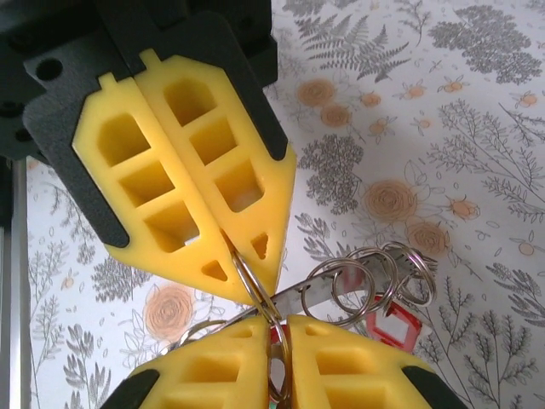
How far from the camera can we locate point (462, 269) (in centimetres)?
23.2

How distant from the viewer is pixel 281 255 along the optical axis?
0.086m

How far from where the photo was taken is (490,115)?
0.294 meters

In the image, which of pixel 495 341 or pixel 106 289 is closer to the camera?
pixel 495 341

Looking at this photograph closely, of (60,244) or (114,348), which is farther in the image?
(60,244)

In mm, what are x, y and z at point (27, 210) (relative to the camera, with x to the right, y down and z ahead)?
(-253, 6, 337)

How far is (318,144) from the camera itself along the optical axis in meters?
0.312

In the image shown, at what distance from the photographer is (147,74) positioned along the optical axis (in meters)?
0.077

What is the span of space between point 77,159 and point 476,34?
41.4 cm

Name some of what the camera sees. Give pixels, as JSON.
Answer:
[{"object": "red-tagged key", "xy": [393, 328]}, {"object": "keyring", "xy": [248, 275]}]

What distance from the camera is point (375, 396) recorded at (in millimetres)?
58

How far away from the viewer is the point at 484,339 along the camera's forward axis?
208 mm

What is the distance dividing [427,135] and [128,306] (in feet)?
0.958

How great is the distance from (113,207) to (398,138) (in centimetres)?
27.4

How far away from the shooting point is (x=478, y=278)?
8.93 inches

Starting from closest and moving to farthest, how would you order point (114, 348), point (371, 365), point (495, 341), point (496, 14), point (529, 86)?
1. point (371, 365)
2. point (495, 341)
3. point (114, 348)
4. point (529, 86)
5. point (496, 14)

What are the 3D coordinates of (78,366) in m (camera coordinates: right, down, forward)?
(-0.146, 0.121, 0.245)

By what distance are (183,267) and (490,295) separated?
223 mm
